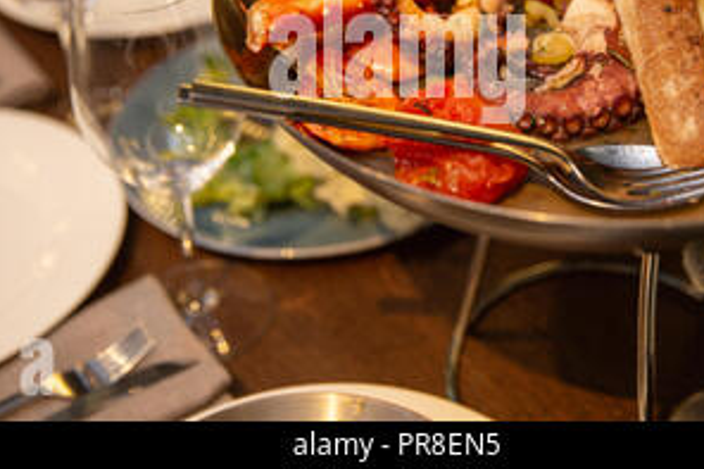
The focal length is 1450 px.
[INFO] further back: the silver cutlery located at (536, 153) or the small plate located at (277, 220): The small plate.
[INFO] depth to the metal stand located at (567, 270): 74.7 centimeters.
